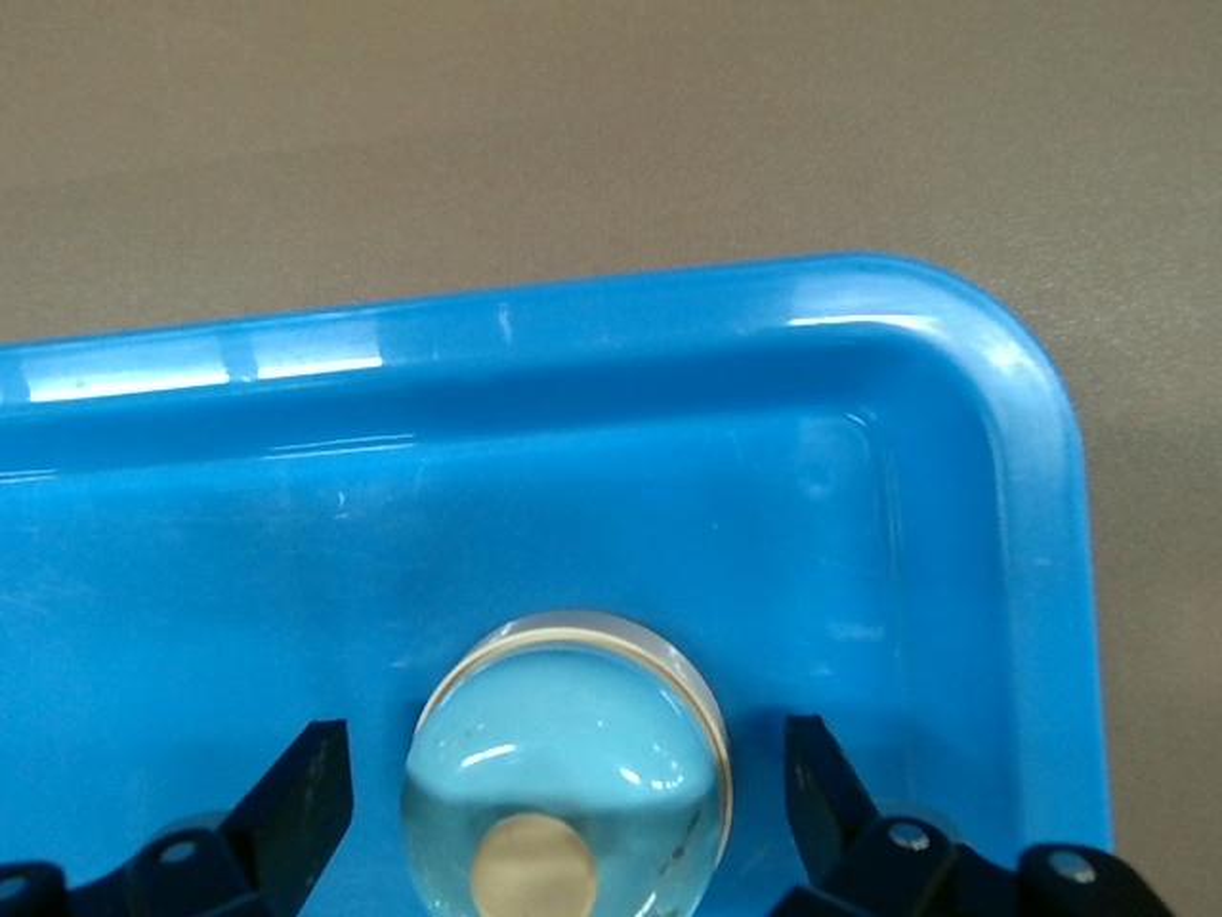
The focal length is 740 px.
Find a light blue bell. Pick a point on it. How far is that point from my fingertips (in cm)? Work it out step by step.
Where the fingertips would meet: pixel (567, 730), depth ≈ 16.4 cm
Light blue bell: pixel (566, 763), depth ≈ 11.9 cm
Ahead = object depth - fingertip depth = 11.9 - 16.4 = -4.5 cm
Right of the fingertips ≈ 0.3 cm
Down from the fingertips ≈ -1.1 cm
Total distance = sqrt(ahead^2 + right^2 + down^2) = sqrt((-4.5)^2 + 0.3^2 + (-1.1)^2) = 4.6 cm
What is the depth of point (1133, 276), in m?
0.14
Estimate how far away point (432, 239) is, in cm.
15.6
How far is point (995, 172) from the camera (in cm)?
14.5
